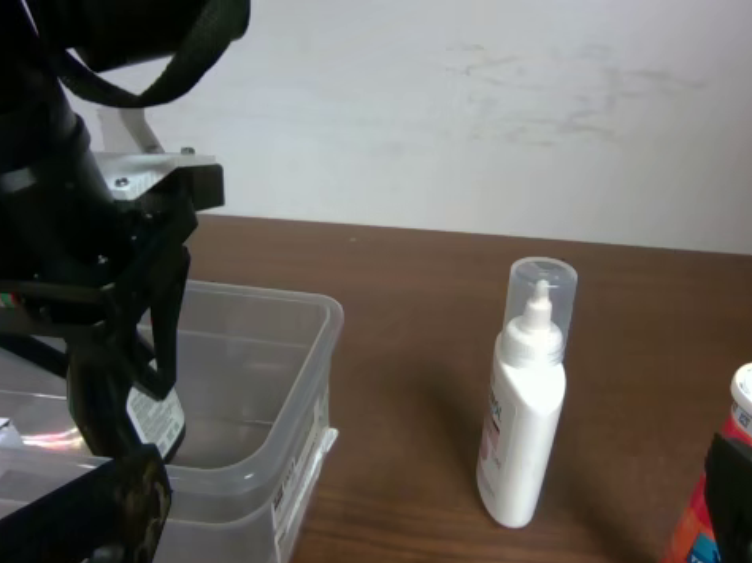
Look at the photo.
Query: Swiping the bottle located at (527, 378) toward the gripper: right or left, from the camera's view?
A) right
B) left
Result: B
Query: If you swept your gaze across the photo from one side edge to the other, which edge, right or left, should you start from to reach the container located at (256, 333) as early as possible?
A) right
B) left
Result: B
